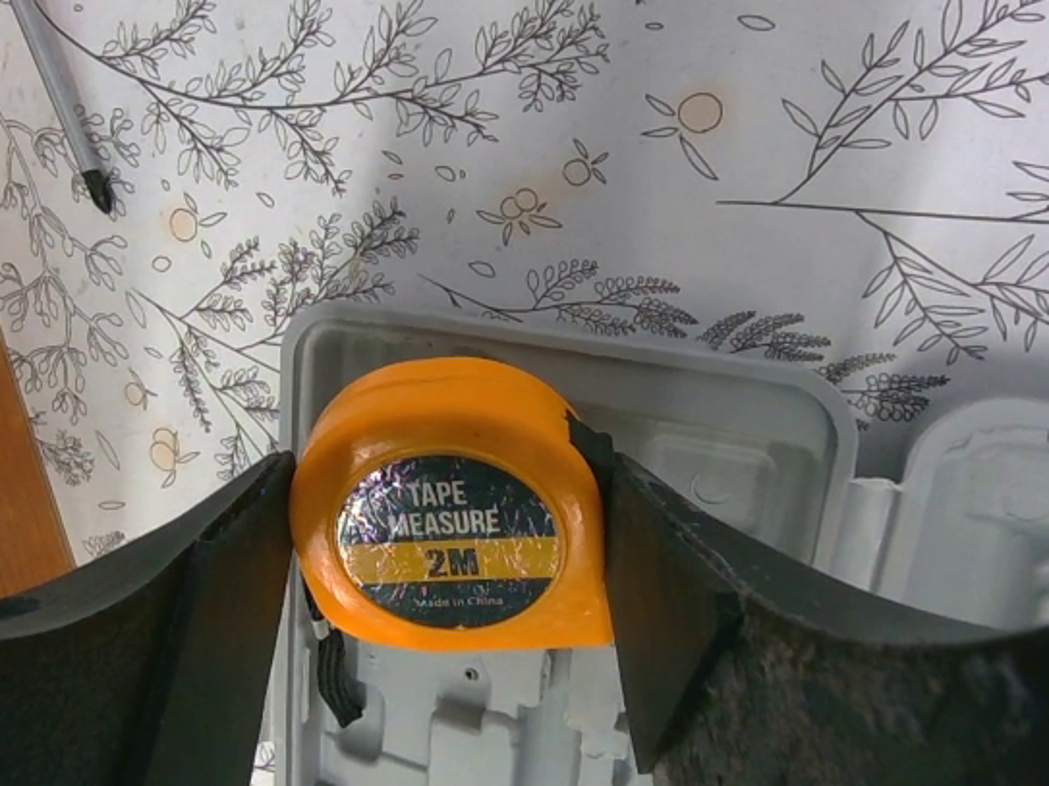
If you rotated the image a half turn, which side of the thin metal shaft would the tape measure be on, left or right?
left
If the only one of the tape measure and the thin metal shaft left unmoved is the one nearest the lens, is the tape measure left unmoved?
yes
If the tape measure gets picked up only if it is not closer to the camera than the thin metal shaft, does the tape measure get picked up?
no
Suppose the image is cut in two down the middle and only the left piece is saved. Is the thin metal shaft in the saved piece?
yes
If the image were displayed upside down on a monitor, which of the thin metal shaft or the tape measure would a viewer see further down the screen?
the thin metal shaft
